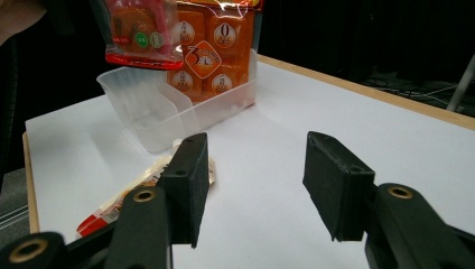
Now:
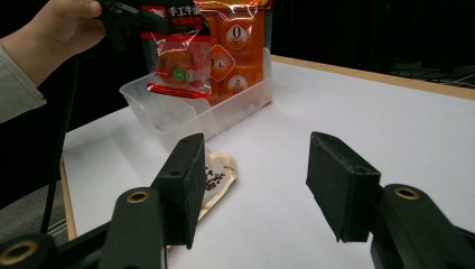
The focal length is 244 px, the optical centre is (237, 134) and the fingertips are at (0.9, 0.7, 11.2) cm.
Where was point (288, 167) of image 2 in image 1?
[268, 172]
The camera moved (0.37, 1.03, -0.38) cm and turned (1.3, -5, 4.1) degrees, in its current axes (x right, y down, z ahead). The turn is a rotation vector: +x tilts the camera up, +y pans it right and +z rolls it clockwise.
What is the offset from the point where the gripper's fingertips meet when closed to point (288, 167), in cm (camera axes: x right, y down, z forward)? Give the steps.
In image 1: (268, 172)
Lens distortion: small
Without the rotation = (268, 172) rotated by (-1.3, 5, -4.1) degrees = (293, 175)
Shift in y = 175 - 167 = 8 px, too small to triangulate
Depth by eye ≈ 30.3 cm
Right of the camera = (x - centre x) × depth / focal length = (288 - 237) × 30.3 / 244 = 6.3 cm
Down from the camera = (y - centre y) × depth / focal length = (167 - 134) × 30.3 / 244 = 4.1 cm
From the fingertips = (right, down, depth) - fingertips = (6.3, 4.1, 30.3) - (0.9, 0.7, 11.2) = (5.4, 3.4, 19.1) cm
If I closed now, would that point be between the fingertips? no
